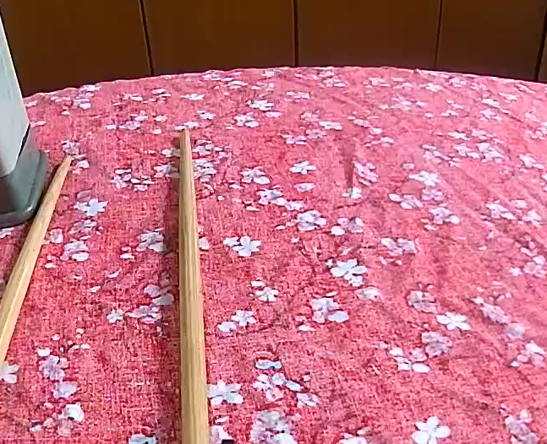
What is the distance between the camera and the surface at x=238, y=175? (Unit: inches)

It's about 8.9 in away.

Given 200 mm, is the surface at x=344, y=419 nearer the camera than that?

yes

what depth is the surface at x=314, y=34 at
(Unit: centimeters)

I'd say 133.9 cm.

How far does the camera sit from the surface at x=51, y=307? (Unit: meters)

Around 0.164 m.

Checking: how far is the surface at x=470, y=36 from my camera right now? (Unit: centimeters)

140.5 cm or so.

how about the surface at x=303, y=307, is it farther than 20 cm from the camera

no

